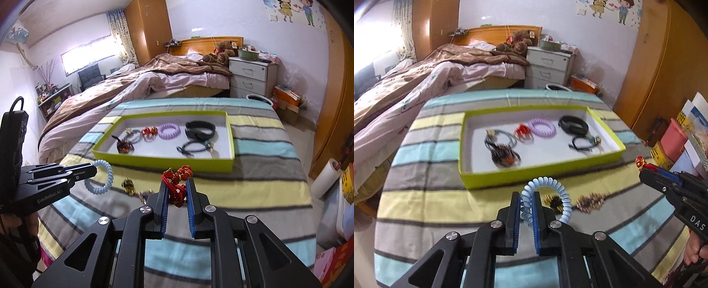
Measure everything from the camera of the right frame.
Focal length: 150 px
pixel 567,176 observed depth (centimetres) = 21.1
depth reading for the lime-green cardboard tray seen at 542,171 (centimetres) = 19.0
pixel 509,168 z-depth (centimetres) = 20.7
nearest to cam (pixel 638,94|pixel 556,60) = pixel 638,94
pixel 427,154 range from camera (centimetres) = 20.1
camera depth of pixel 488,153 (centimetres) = 22.5
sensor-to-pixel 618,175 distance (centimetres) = 22.6
